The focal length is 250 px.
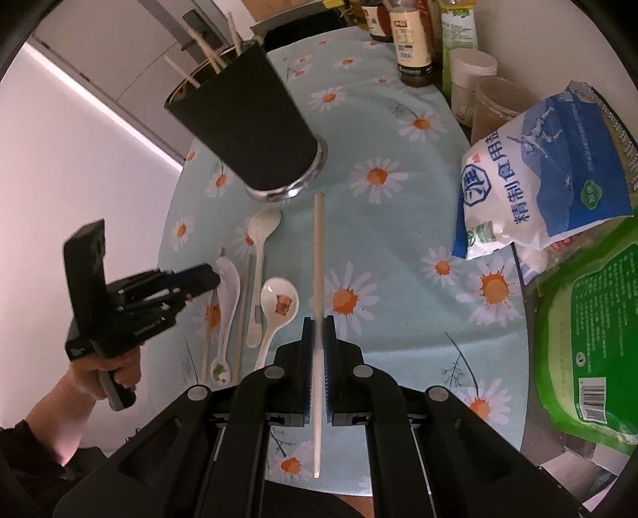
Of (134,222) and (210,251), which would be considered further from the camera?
(134,222)

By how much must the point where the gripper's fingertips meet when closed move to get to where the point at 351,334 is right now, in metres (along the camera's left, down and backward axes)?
(-0.029, 0.024, -0.075)

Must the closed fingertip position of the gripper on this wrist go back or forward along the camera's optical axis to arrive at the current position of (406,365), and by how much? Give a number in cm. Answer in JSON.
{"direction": "forward", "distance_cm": 5.0}

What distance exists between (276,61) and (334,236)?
0.54 m

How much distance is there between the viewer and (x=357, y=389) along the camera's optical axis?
74 millimetres

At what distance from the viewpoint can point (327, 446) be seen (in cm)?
17.7

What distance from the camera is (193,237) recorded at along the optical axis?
0.32 metres

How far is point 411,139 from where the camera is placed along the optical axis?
0.790 ft

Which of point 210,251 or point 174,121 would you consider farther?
point 174,121

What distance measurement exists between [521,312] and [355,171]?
0.725 feet

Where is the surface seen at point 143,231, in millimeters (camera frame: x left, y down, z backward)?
(1131, -213, -1300)

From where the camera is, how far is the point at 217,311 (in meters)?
0.27

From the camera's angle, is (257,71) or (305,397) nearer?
(305,397)

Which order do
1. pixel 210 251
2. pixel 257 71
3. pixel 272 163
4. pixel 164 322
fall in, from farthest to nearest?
pixel 210 251 > pixel 272 163 > pixel 164 322 > pixel 257 71

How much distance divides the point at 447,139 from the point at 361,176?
0.374ft

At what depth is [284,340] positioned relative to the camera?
225mm

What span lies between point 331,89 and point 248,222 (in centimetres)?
26.0

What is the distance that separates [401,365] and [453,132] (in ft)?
0.83

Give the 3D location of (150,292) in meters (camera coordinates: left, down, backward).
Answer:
(0.182, 0.031, -0.224)

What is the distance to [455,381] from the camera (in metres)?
0.16

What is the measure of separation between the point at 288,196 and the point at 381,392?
0.805 feet

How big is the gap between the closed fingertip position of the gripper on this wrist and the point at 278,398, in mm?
61

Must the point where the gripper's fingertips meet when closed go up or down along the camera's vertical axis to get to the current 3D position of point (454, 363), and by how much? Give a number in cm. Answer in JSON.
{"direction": "down", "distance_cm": 4.4}

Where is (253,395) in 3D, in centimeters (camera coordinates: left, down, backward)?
(1.9, 4.0, -6.6)

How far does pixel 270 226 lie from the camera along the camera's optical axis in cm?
25.9

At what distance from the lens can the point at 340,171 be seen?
0.26 metres

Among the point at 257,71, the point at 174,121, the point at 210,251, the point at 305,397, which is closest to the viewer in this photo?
the point at 305,397
